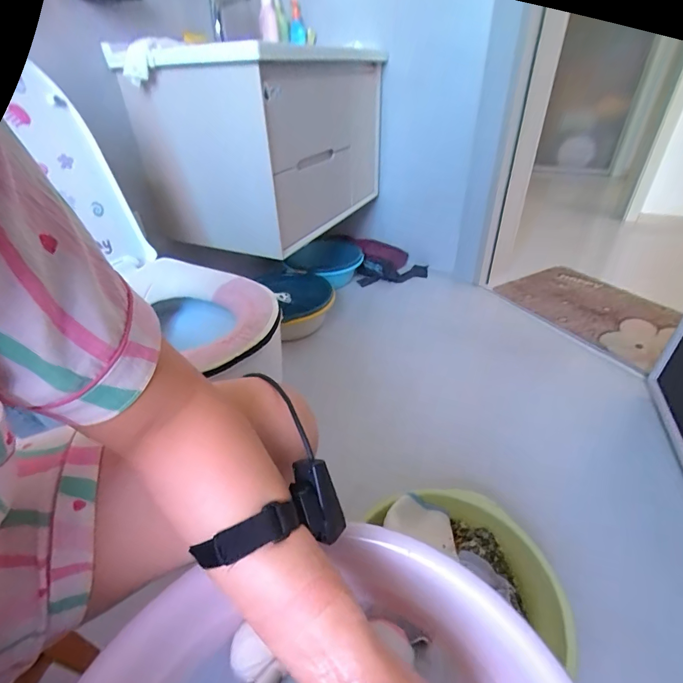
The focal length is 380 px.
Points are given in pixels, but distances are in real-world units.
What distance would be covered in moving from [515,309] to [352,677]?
53.78 inches

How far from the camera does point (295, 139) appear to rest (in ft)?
4.055

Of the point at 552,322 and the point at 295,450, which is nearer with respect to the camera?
the point at 295,450

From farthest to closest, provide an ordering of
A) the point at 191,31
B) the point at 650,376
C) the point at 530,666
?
the point at 191,31 > the point at 650,376 > the point at 530,666

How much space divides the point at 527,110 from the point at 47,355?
1.597m

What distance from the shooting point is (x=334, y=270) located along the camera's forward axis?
155.5 centimetres

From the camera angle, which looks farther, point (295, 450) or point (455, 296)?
point (455, 296)

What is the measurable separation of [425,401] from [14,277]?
1376 millimetres

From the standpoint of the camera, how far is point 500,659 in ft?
1.041

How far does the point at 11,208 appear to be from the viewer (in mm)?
176

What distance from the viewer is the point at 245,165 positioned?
1.046m

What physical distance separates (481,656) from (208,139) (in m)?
1.223

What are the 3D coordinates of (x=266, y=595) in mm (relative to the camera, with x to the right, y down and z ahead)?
(-52, 176, 262)

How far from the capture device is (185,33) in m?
1.219

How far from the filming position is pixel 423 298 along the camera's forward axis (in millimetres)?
1635

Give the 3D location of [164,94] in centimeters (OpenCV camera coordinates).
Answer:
(-49.1, -68.4, 104.7)

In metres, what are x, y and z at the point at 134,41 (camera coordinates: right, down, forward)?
(-0.532, -0.772, 0.973)

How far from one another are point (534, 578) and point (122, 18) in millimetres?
1532

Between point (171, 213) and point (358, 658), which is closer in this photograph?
point (358, 658)

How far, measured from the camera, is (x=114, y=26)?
0.972 m

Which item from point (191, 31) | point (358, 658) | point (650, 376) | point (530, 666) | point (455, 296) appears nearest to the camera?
point (358, 658)

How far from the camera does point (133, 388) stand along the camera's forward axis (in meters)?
0.254

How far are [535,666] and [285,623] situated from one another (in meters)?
0.207
